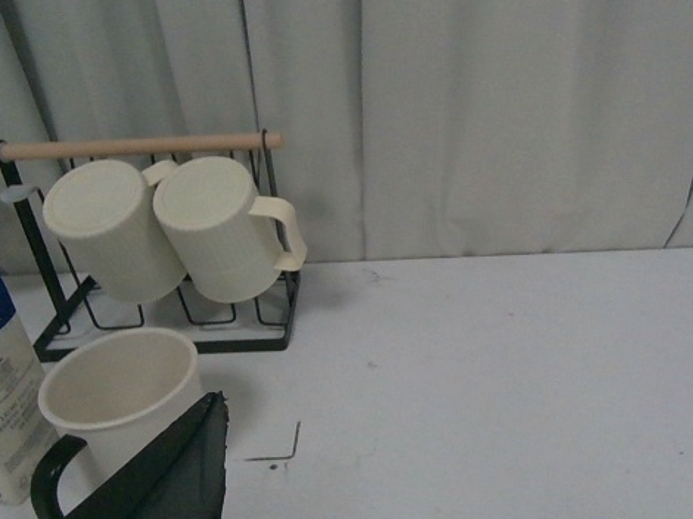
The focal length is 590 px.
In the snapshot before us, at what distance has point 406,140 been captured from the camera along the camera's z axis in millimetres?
551

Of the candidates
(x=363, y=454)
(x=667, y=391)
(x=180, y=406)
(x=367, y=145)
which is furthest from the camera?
(x=367, y=145)

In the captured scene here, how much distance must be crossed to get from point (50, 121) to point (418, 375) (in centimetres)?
41.8

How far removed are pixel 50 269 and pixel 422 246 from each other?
358 mm

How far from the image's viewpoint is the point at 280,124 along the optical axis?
0.546 meters

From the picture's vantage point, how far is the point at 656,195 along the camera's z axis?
1.912ft

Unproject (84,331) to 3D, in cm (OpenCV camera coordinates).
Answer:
(-24.0, 6.6, 56.0)

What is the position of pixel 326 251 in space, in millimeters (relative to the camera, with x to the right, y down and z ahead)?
(-20, -9, 637)

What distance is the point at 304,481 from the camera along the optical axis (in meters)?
0.403

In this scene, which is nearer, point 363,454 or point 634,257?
point 363,454

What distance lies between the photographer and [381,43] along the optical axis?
497mm

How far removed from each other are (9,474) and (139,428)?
12.1cm

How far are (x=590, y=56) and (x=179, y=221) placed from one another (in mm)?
375

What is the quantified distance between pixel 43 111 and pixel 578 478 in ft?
1.834

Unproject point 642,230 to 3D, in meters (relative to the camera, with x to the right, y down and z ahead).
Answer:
(0.321, -0.031, 0.612)

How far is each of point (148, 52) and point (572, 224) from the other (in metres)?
0.446

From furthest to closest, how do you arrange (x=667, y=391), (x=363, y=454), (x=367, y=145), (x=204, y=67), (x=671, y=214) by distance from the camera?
(x=671, y=214) > (x=367, y=145) > (x=204, y=67) > (x=667, y=391) > (x=363, y=454)

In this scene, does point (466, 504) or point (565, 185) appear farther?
point (565, 185)

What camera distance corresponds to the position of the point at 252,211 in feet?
1.440

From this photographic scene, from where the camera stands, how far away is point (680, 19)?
1.570 ft

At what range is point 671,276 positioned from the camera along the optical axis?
58.0 centimetres

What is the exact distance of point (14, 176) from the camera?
0.515 m

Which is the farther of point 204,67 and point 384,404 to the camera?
point 204,67
